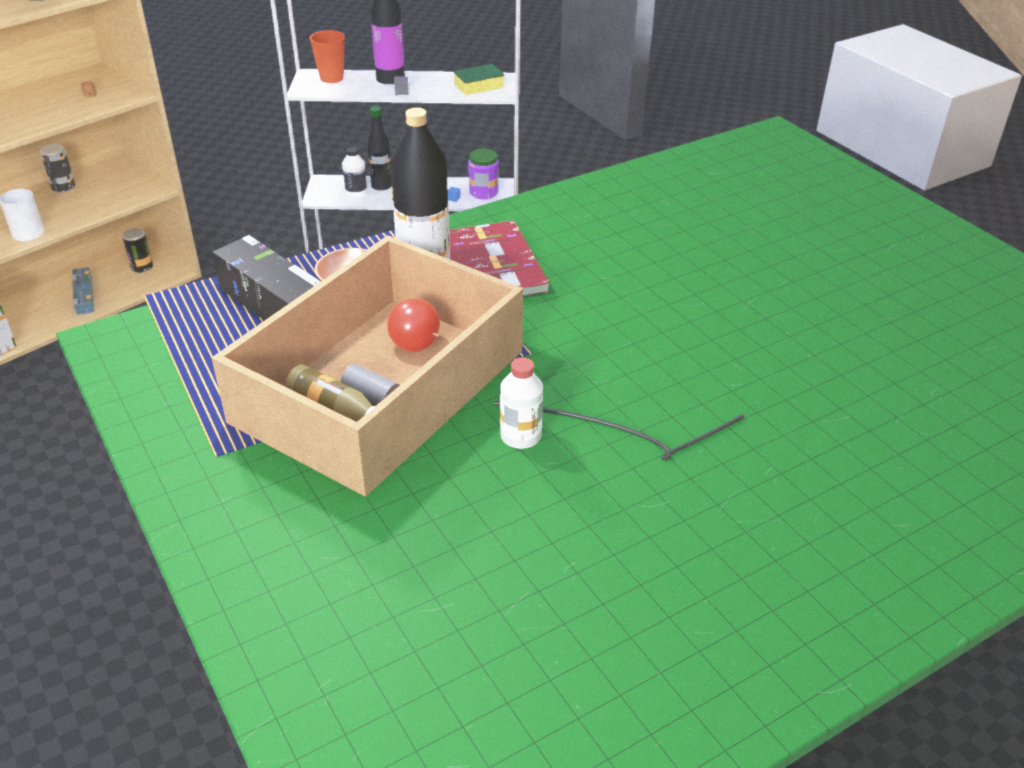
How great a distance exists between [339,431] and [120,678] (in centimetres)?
105.2

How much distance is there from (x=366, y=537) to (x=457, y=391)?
0.270m

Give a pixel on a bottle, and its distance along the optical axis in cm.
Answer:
(328, 392), 147.1 cm

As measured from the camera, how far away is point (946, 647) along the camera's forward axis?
1.210 metres

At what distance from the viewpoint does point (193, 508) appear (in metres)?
1.368

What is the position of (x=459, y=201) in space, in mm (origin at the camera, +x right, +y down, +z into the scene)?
(-145, -503, 2854)

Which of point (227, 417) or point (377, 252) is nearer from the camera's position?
point (227, 417)

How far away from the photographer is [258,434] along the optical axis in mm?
1458

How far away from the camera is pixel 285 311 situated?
149.9cm

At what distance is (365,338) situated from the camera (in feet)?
5.390

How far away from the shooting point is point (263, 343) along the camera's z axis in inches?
58.26

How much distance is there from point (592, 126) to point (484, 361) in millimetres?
2596

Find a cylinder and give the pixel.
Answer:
[368, 383]

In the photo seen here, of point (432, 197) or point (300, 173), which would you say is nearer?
point (432, 197)

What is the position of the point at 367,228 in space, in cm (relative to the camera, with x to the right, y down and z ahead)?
(-46.8, -50.3, 335.2)

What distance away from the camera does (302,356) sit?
1.568 meters

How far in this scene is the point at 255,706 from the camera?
1.143 metres

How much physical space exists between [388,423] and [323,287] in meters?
0.296

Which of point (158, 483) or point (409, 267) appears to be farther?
point (409, 267)
